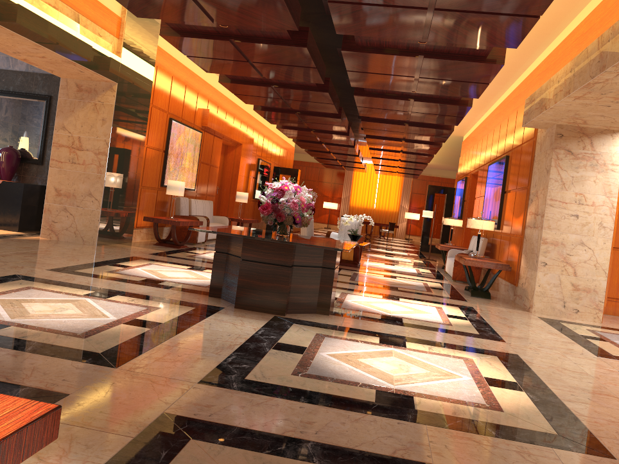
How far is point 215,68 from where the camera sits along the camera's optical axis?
9736mm

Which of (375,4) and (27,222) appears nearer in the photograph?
(375,4)

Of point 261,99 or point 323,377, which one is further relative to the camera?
point 261,99

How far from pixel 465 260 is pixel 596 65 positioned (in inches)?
159

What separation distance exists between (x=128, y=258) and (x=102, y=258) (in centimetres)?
44

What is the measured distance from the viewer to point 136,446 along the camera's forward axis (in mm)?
2441

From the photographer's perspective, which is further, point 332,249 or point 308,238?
point 308,238

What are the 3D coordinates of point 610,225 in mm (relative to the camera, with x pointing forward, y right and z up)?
(8076, 4247, 94)

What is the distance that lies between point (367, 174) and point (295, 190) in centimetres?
2699

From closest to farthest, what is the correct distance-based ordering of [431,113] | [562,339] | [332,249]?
[332,249], [562,339], [431,113]

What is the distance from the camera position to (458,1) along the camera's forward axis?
548cm

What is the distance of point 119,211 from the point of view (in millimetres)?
10073

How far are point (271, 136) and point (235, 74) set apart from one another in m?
11.7

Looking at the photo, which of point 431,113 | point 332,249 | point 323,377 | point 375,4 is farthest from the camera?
point 431,113

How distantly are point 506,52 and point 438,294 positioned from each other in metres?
4.35

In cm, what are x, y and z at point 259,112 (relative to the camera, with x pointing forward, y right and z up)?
(1406, -124, 298)

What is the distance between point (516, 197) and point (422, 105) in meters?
2.44

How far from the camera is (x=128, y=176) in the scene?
10.2m

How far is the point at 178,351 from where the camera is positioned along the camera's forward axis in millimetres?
3946

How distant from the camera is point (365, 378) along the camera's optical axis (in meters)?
3.88

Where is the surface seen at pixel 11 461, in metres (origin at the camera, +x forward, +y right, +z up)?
(1.25, -0.64, -0.50)

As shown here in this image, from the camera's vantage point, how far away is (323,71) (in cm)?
961

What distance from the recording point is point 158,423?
8.88 feet
